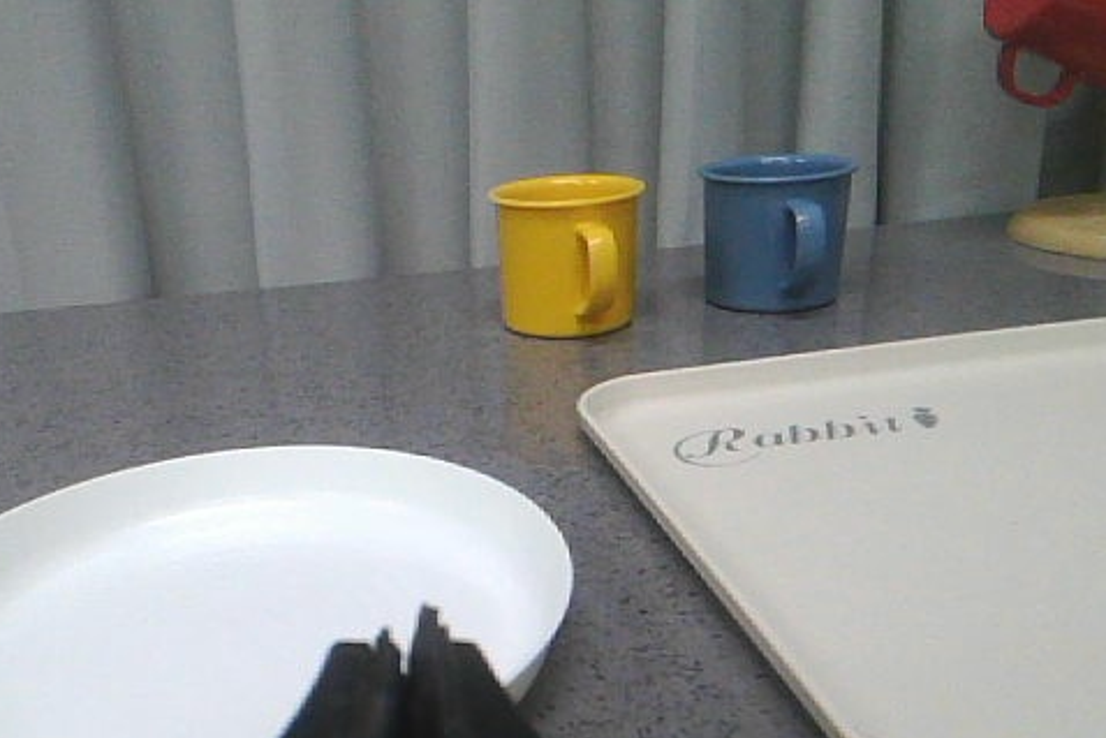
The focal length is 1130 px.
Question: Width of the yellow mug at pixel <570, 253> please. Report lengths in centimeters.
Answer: Roughly 6.7 cm.

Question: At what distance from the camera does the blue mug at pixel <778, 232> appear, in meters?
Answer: Roughly 0.557 m.

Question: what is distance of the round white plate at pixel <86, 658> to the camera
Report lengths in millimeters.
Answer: Roughly 313 mm.

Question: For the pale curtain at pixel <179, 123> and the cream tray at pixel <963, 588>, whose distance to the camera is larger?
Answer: The pale curtain.

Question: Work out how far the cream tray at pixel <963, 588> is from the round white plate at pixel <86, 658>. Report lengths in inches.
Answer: Roughly 9.4 in.

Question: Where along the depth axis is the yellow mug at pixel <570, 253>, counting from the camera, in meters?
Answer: Roughly 0.544 m.

